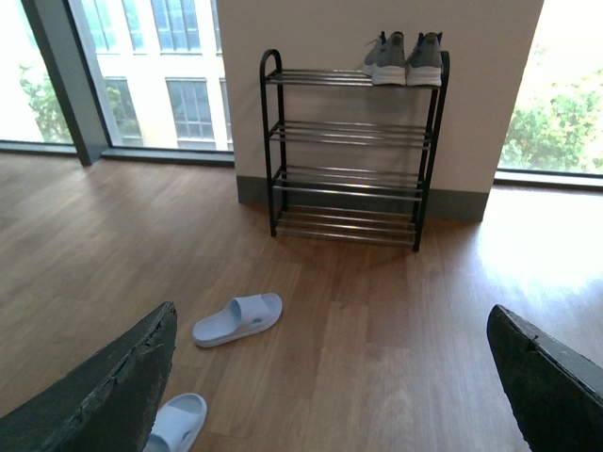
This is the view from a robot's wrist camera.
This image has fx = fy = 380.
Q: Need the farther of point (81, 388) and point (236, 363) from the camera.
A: Point (236, 363)
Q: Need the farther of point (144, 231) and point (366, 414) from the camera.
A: Point (144, 231)
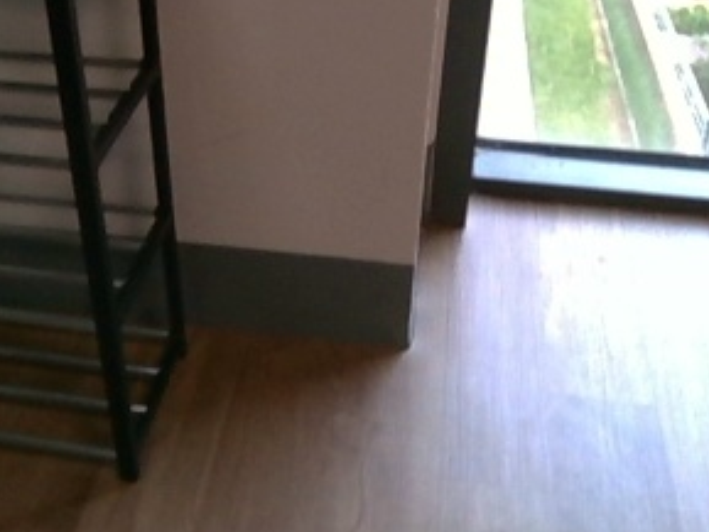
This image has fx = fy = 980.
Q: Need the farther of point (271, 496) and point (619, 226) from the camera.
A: Point (619, 226)
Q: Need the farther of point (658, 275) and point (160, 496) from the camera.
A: Point (658, 275)
